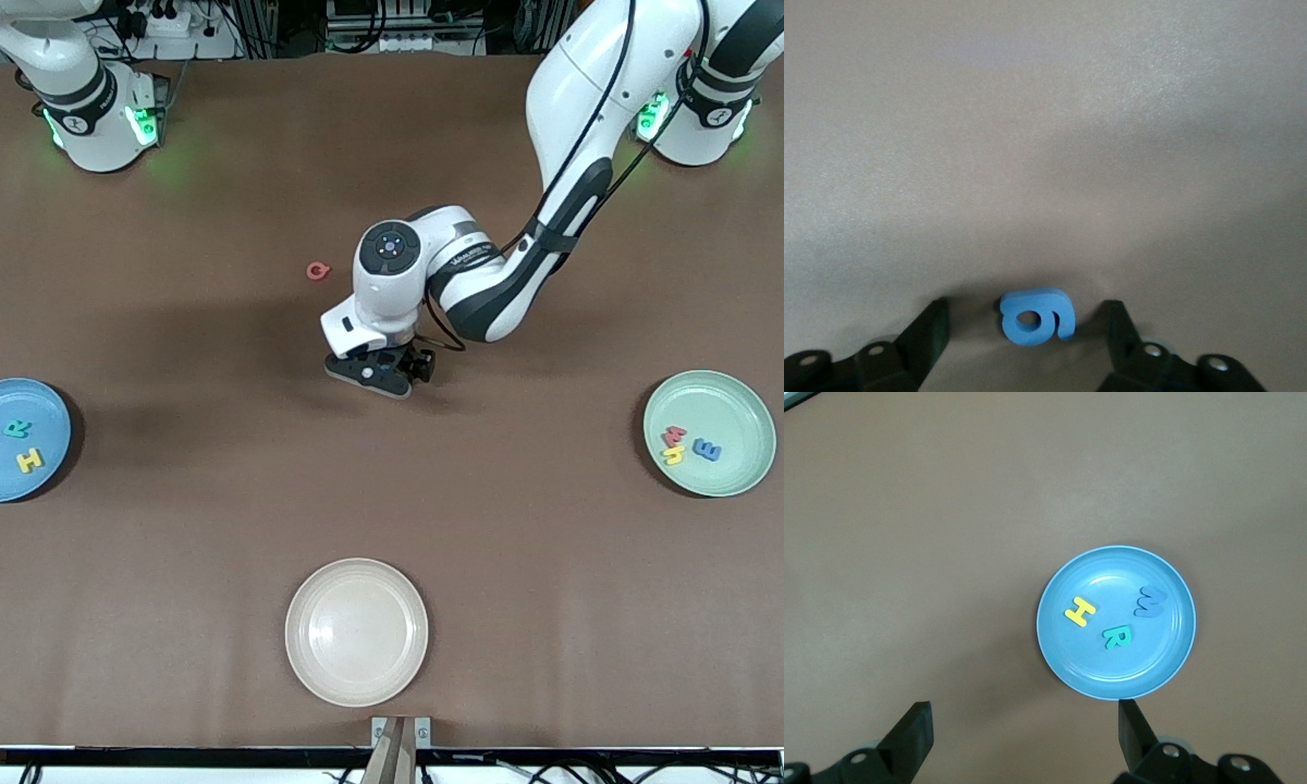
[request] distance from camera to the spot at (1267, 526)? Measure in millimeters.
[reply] 399 mm
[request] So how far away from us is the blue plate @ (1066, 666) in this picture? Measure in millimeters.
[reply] 414 mm
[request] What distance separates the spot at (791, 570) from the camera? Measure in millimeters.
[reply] 430 mm
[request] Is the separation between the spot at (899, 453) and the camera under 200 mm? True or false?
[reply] False
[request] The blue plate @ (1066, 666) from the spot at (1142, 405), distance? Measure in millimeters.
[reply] 346 mm
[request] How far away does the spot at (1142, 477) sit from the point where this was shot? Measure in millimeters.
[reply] 400 mm
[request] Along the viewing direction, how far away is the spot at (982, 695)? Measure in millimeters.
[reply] 437 mm
